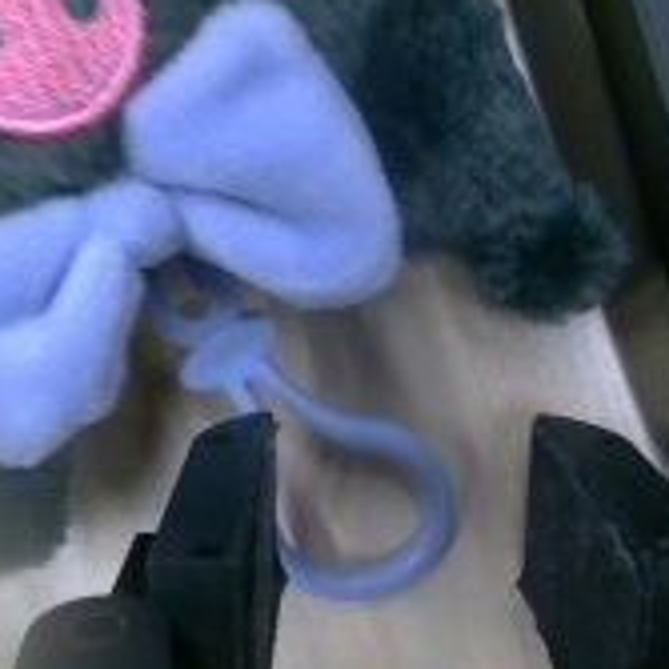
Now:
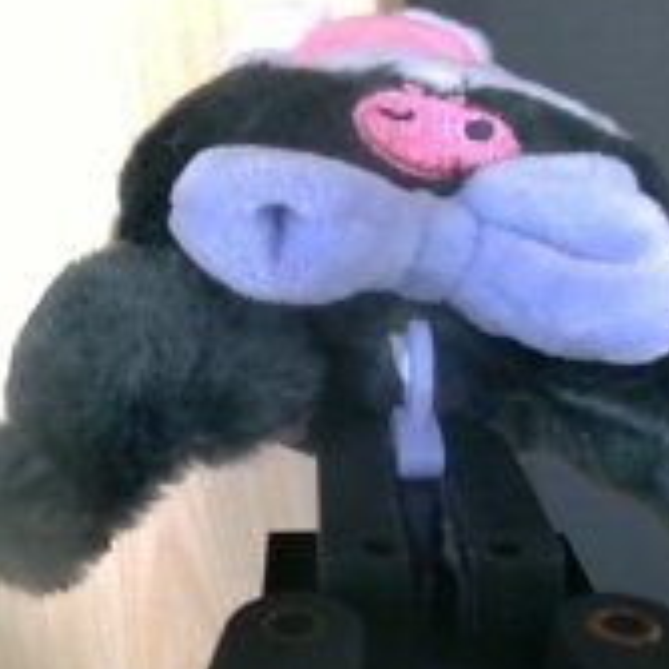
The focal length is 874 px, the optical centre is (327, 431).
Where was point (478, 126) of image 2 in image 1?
moved
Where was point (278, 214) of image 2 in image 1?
moved
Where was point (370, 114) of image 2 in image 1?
moved
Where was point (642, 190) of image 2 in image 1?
moved
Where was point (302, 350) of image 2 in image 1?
moved
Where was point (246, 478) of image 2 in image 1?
hidden
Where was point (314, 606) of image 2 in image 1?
on the gripper
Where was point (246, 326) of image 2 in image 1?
moved
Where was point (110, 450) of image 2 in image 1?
on the gripper
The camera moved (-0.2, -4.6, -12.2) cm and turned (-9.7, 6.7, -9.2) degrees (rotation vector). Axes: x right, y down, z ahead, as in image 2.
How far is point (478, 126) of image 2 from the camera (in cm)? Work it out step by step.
In image 1: it moved, so can't triangulate
Depth ≈ 8.5 cm
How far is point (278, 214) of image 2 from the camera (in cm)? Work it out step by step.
In image 1: it moved, so can't triangulate
Depth ≈ 8.2 cm
